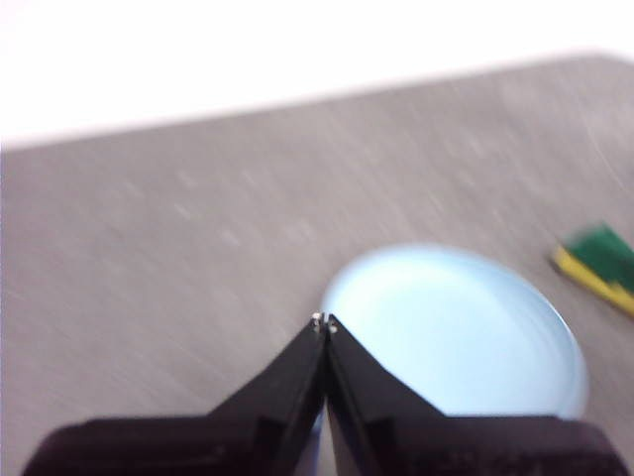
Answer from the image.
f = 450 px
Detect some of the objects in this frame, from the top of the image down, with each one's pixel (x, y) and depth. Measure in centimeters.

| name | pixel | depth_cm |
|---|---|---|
| green and yellow sponge | [596, 259] | 43.8 |
| light blue plate | [466, 332] | 38.9 |

